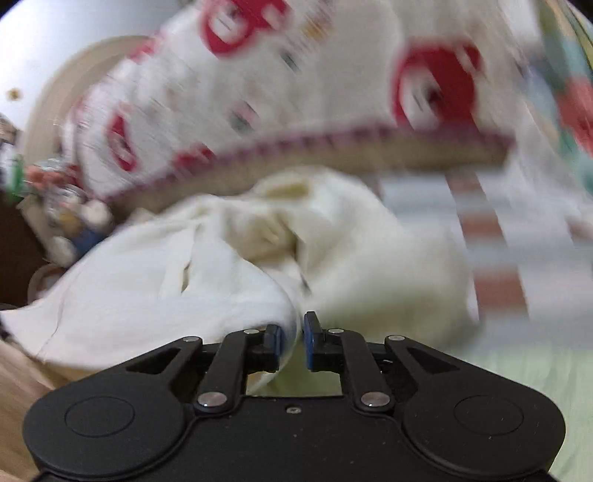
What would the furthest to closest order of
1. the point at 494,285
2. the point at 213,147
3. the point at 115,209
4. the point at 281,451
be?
the point at 115,209, the point at 213,147, the point at 494,285, the point at 281,451

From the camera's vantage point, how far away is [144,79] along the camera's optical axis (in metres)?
0.607

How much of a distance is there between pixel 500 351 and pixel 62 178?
140.0cm

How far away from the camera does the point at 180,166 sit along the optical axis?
0.739m

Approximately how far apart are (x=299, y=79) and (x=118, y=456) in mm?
620

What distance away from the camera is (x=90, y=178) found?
0.864 meters

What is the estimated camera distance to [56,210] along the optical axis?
80.2cm

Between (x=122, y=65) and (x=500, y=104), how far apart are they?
106.8 cm

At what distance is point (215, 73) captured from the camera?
1.773 feet

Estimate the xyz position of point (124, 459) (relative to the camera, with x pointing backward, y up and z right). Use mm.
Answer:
(-33, -38, -31)

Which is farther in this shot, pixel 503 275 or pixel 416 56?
pixel 416 56

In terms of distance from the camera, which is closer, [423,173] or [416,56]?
[416,56]

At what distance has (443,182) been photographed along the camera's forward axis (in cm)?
47.6

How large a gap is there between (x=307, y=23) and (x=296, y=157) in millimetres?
317

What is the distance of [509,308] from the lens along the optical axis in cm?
23.9

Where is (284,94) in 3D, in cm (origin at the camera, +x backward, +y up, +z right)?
(-53.3, 34.9, -1.9)

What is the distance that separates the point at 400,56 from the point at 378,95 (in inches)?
3.92

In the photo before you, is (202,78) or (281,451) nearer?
(281,451)

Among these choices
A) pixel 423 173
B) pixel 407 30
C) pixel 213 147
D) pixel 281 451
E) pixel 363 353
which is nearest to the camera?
pixel 281 451

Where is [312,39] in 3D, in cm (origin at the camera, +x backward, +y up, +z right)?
(-43.4, 43.4, 4.0)

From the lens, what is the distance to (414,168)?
548 millimetres

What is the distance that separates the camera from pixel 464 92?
38.4 cm

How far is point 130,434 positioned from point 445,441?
6.3cm
